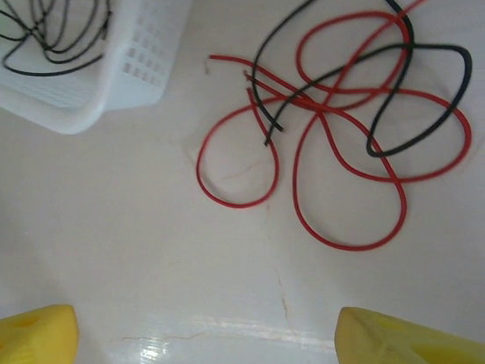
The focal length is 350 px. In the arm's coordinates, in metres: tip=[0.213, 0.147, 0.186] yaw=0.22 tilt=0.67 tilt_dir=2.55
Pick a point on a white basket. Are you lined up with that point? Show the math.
White basket: pixel (134, 76)
Going straight down, the gripper lands at: (321, 247)
Offset right in the picture ~ -0.109 m
Offset up in the picture ~ 0.117 m
Picture right, in the arm's axes = (cos(yaw), sin(yaw)) = (cos(0.22), sin(0.22)) = (0.976, 0.218)
Picture up, in the arm's axes = (-sin(yaw), cos(yaw)) = (-0.218, 0.976)
Move = offset right * picture right + offset up * picture up = -0.109 * (0.976, 0.218) + 0.117 * (-0.218, 0.976) = (-0.132, 0.090) m
Target = tip + move = (0.213, 0.147) + (-0.132, 0.090) = (0.081, 0.237) m
Length of the move = sqrt((-0.132)**2 + 0.090**2) = 0.160 m
Lined up (within 0.02 m)? 0.160 >= 0.02, so no
